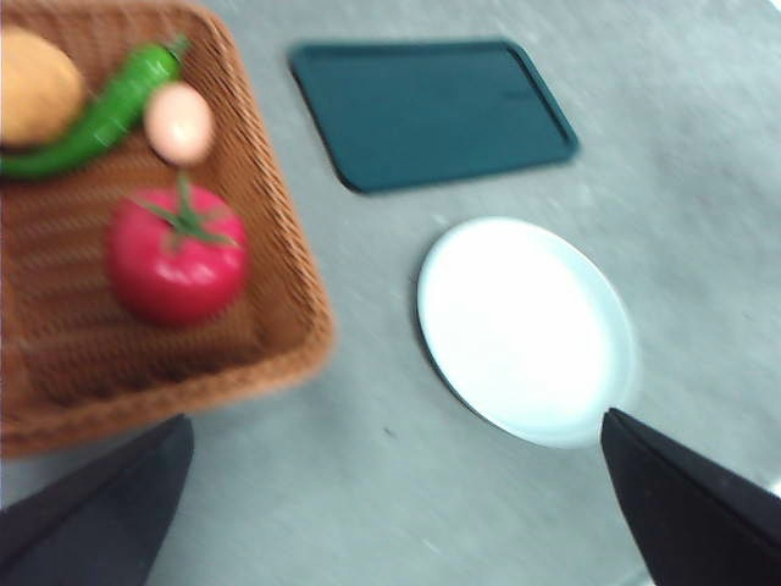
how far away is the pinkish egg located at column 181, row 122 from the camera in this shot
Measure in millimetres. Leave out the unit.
378
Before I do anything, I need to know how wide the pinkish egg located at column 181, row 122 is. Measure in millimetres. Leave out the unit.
48
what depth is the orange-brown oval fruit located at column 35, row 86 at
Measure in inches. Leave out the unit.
13
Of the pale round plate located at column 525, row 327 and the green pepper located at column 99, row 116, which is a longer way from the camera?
pale round plate
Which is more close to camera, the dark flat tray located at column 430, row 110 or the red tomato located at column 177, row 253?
red tomato
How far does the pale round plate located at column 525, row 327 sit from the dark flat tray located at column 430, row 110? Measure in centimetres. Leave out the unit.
23
